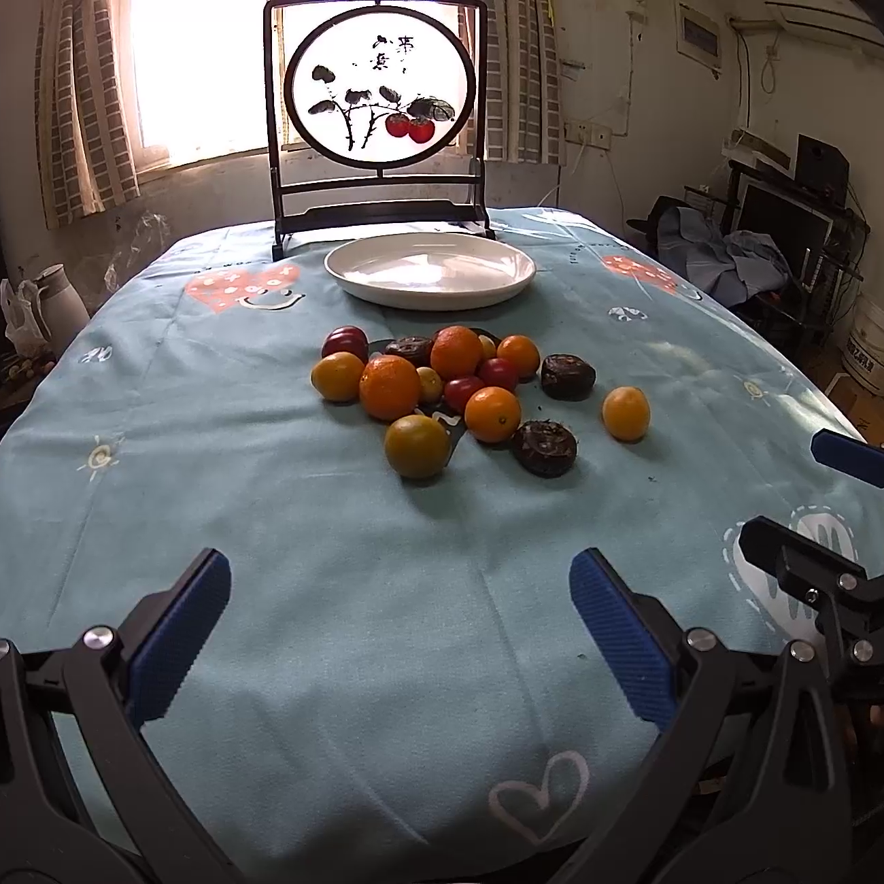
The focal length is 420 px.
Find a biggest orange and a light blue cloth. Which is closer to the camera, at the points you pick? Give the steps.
Biggest orange: pixel (388, 381), depth ≈ 27.8 cm
Light blue cloth: pixel (399, 701), depth ≈ 14.8 cm
Depths: 14.8 < 27.8
Closer: light blue cloth
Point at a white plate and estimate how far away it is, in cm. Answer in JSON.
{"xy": [411, 271], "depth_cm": 51.4}
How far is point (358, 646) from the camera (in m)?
0.172
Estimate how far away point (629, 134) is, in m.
1.054
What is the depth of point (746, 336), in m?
0.410
